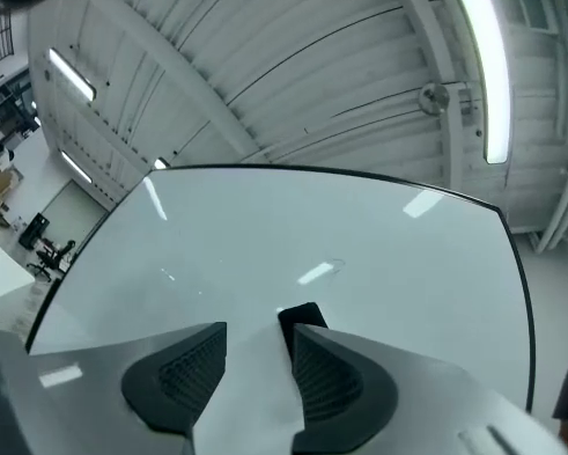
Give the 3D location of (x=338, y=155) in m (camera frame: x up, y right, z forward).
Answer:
(0.642, 0.492, 1.519)

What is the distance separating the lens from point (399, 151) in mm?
1282

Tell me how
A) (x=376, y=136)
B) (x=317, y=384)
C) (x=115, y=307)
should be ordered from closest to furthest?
(x=317, y=384)
(x=115, y=307)
(x=376, y=136)

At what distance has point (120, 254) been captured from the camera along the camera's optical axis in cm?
31.1

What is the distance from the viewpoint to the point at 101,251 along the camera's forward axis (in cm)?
32.3

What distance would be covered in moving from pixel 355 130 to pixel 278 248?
1413 millimetres

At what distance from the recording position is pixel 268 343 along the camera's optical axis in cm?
19.4

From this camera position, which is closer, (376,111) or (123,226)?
(123,226)

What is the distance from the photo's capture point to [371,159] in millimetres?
1436

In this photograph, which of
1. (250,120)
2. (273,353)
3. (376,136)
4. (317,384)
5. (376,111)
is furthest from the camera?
(250,120)

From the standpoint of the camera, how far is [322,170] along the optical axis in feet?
1.289

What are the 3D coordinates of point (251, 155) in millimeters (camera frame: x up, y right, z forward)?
(646, -277, 1500)

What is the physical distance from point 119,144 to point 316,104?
9.751ft

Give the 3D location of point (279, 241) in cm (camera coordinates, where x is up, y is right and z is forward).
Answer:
(-2.3, -0.8, 29.3)

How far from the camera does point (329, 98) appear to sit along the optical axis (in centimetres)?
116.3

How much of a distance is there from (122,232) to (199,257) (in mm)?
302

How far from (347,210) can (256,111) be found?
1494mm

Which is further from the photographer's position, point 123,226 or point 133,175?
point 133,175

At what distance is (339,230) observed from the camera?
0.293 metres

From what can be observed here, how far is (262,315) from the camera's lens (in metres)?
0.218

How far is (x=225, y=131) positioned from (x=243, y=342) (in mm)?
1713

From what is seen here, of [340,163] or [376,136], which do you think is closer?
[376,136]

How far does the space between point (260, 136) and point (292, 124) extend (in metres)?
0.333
